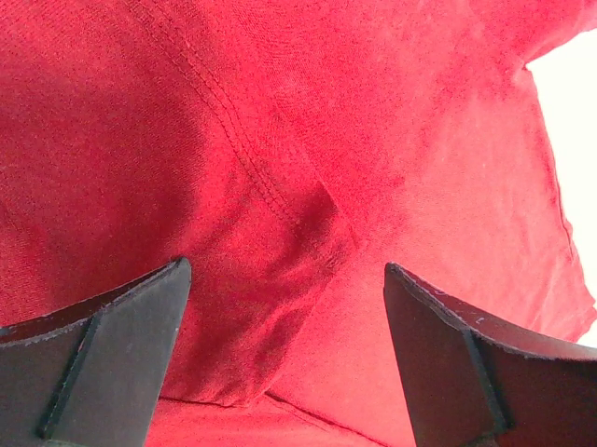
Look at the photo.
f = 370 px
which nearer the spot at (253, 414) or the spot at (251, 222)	spot at (251, 222)
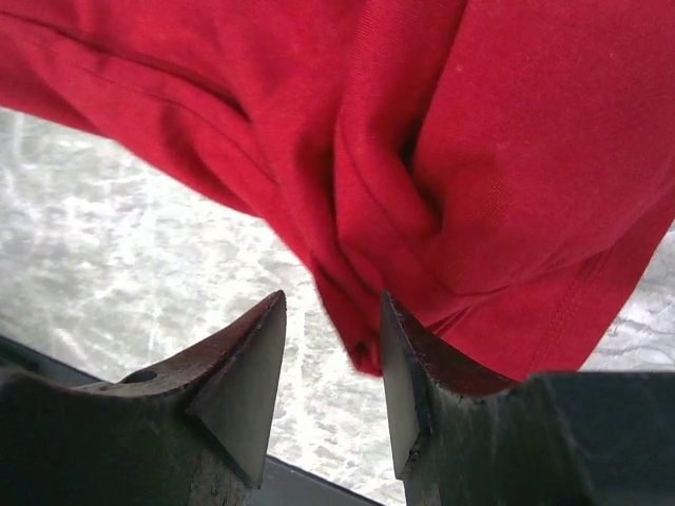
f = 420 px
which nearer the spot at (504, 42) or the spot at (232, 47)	spot at (504, 42)
